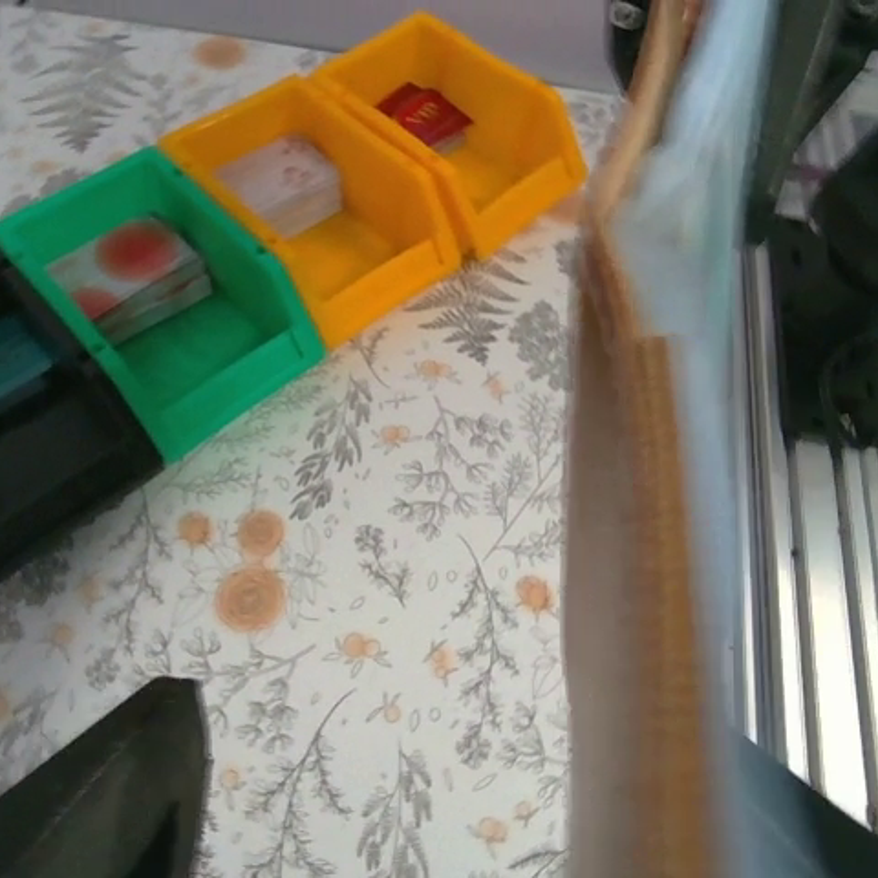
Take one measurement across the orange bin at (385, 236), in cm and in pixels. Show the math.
Real span ≈ 18.4 cm
Opposite edges: (244, 99), (410, 297)
Span in the image = √((410 − 244)² + (297 − 99)²) = 258 px
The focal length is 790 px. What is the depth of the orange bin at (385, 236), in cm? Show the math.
Distance = focal length × real span ÷ span in the image = 790 × 18.4 ÷ 258 = 56.3 cm
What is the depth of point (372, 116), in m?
0.542
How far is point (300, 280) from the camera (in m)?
0.481
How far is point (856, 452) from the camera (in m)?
0.513
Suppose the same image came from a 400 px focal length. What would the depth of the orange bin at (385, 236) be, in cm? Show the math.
Distance = focal length × real span ÷ span in the image = 400 × 18.4 ÷ 258 = 28.5 cm
